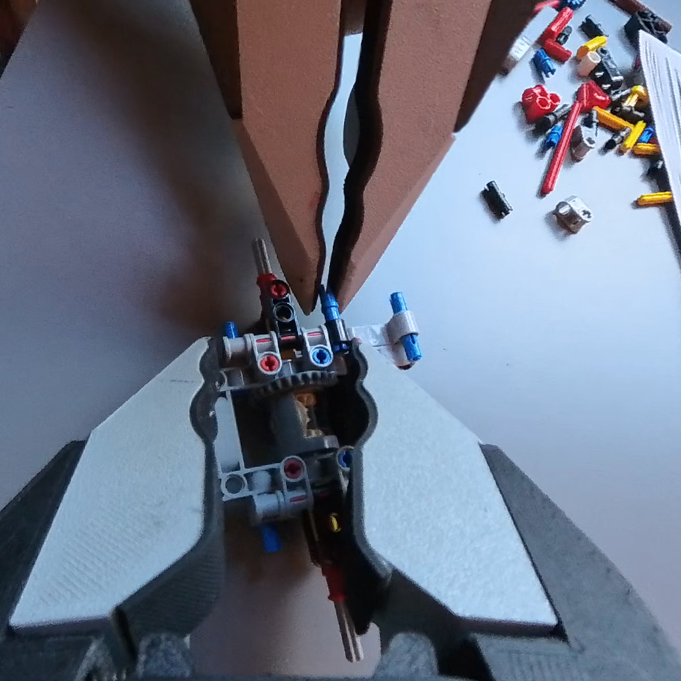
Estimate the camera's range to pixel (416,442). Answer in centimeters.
9.5
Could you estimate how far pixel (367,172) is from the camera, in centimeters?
14.2
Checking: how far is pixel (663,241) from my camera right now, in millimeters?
255
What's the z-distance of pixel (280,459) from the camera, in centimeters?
14.0
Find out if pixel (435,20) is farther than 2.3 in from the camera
yes
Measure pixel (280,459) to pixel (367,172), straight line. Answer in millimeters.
87
